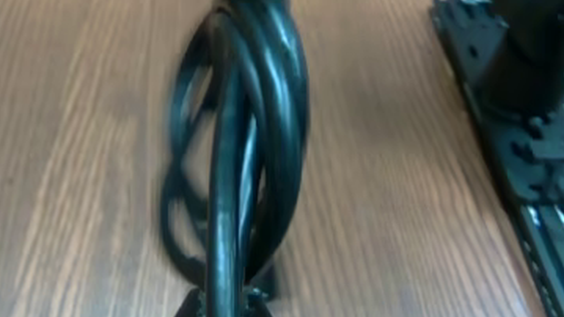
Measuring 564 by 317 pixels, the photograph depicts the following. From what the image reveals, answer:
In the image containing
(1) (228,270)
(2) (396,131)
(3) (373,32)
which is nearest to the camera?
(1) (228,270)

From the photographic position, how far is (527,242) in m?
0.391

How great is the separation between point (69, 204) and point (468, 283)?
30.5cm

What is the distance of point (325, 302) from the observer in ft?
1.193

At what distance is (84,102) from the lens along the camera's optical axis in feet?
1.508

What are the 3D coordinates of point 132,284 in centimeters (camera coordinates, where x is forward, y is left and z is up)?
(36.2, 10.8, -9.1)

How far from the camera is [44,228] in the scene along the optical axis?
0.383 metres

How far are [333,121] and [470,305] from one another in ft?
0.596

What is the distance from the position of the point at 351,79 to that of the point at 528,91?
15.1cm

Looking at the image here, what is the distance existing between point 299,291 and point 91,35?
340 millimetres

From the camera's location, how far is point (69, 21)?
526mm

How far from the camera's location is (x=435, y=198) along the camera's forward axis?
418 mm

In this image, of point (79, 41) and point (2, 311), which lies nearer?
point (2, 311)

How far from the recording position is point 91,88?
18.48 inches

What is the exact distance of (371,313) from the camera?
0.361 m

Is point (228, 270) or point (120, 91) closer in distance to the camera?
point (228, 270)

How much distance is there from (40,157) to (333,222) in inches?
9.91

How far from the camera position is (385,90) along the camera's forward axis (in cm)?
48.4

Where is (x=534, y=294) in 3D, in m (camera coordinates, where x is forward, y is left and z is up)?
(0.376, -0.174, -0.094)

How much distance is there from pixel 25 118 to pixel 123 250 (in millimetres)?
170

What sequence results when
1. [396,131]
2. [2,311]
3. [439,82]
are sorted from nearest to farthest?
1. [2,311]
2. [396,131]
3. [439,82]

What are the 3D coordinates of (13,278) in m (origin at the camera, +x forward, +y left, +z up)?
(0.359, 0.196, -0.088)
